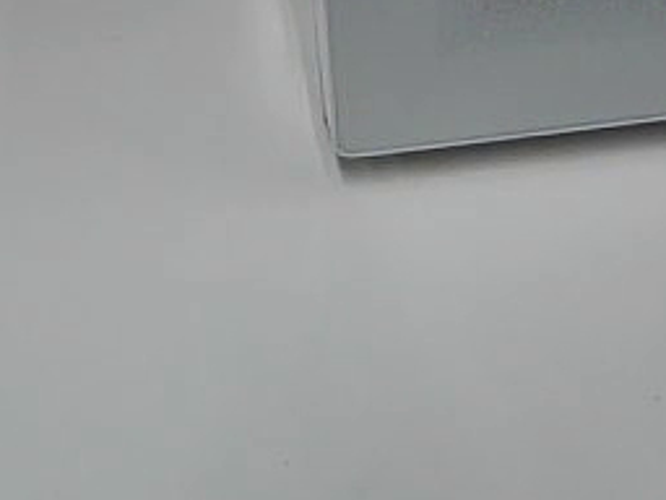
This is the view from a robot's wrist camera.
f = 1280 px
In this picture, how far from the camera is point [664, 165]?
Depth: 519 millimeters.
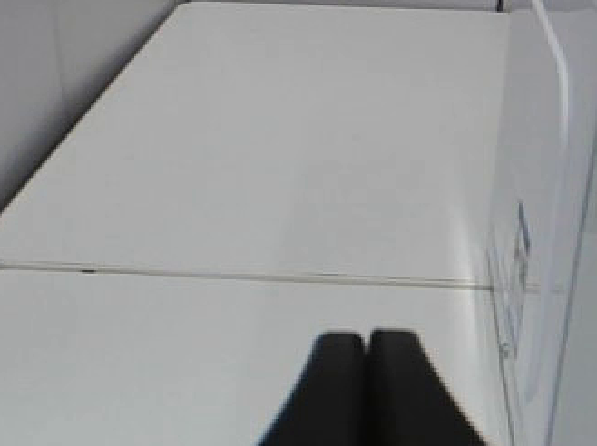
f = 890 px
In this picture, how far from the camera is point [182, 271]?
Depth: 601 millimeters.
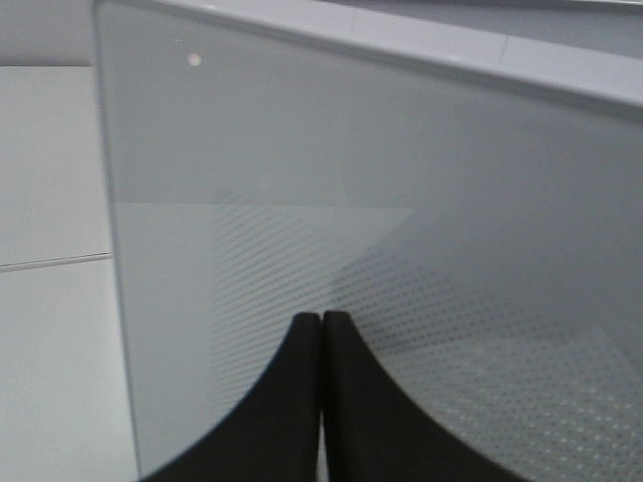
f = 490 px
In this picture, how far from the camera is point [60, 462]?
Depth: 280 millimeters.
